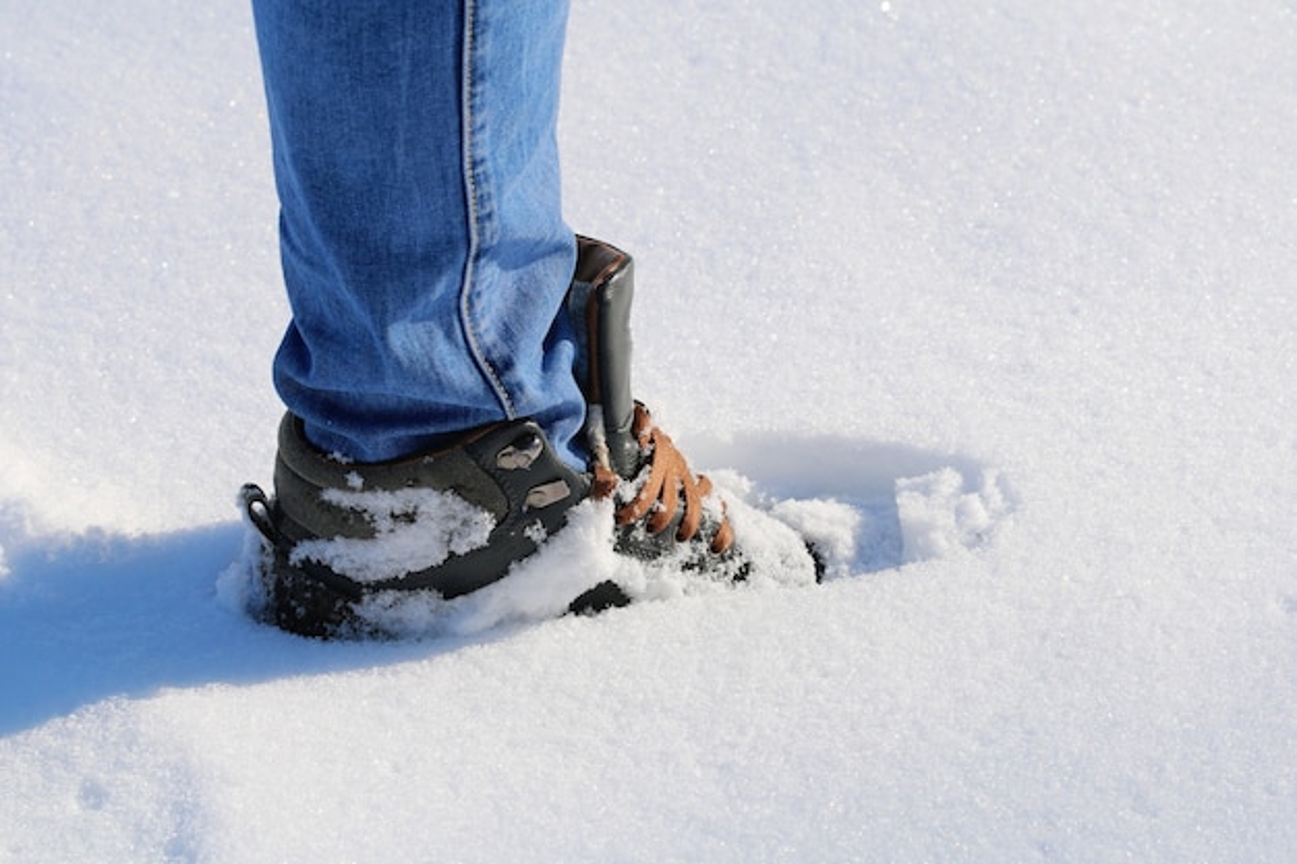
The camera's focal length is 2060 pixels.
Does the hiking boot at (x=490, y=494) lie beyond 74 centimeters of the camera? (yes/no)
yes
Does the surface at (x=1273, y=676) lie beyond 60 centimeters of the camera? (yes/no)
yes
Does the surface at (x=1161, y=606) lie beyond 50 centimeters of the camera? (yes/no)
yes
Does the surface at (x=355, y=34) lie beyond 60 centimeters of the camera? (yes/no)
yes
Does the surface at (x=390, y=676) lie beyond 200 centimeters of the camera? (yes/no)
no
